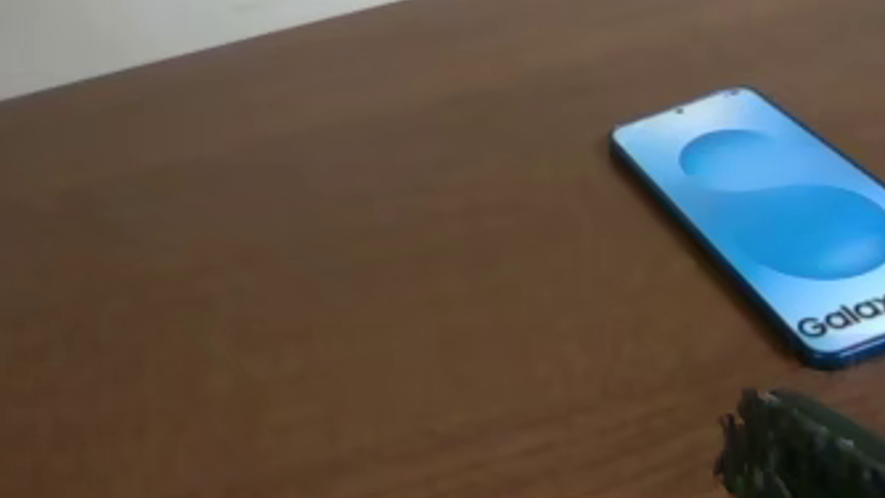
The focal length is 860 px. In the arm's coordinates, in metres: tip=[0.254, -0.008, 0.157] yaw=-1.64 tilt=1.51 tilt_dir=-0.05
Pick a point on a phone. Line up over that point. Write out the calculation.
Phone: at (857, 271)
Where the gripper would land: below the image
Offset right in the image ~ 0.145 m
Offset up in the image ~ 0.173 m
Image right, in the arm's axes = (cos(yaw), sin(yaw)) = (cos(-1.64), sin(-1.64)) = (-0.069, -0.998)
Image up, in the arm's axes = (-sin(yaw), cos(yaw)) = (0.998, -0.069)
Move = offset right * image right + offset up * image up = 0.145 * (-0.069, -0.998) + 0.173 * (0.998, -0.069) = (0.163, -0.157) m
Target = tip + move = (0.254, -0.008) + (0.163, -0.157) = (0.417, -0.165) m
Length of the move = sqrt(0.163**2 + (-0.157)**2) = 0.226 m
Lined up already (within 0.02 m)? 0.226 >= 0.02, so no
